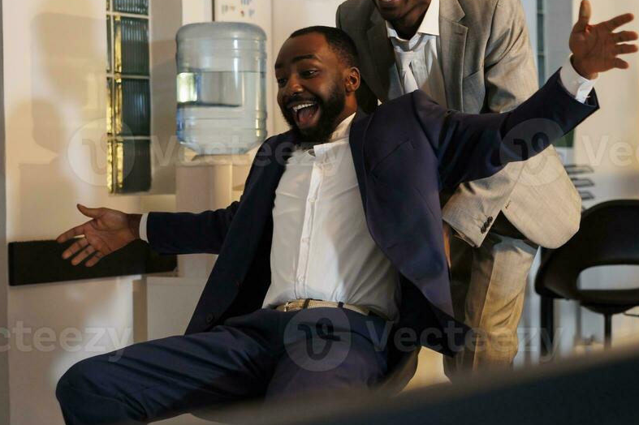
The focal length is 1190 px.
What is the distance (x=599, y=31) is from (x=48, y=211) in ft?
6.40

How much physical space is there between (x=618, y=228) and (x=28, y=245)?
2.35 meters

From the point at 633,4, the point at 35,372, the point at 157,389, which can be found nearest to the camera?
the point at 157,389

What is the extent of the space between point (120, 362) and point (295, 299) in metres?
0.40

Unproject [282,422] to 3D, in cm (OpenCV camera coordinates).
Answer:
(-1, 7, 39)

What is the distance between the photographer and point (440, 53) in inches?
111

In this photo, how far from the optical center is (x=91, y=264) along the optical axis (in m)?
2.86

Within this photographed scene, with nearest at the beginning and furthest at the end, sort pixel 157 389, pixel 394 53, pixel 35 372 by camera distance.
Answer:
pixel 157 389
pixel 394 53
pixel 35 372

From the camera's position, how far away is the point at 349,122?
107 inches

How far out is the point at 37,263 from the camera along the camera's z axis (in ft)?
11.7

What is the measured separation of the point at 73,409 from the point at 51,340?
137 centimetres

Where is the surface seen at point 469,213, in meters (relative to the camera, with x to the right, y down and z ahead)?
(0.34, 0.00, 2.68)

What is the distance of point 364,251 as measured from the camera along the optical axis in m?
2.56

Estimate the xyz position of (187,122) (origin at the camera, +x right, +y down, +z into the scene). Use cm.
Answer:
(-44, -30, 401)

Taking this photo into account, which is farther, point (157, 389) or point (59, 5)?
point (59, 5)

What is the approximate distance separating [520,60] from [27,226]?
161 centimetres

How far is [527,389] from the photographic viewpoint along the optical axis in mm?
436

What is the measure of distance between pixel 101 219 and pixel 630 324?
420 centimetres

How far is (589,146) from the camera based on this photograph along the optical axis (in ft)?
20.3

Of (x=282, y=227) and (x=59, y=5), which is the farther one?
(x=59, y=5)

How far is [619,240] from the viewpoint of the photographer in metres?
4.67

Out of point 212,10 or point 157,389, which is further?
point 212,10

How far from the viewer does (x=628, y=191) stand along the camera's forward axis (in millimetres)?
6533
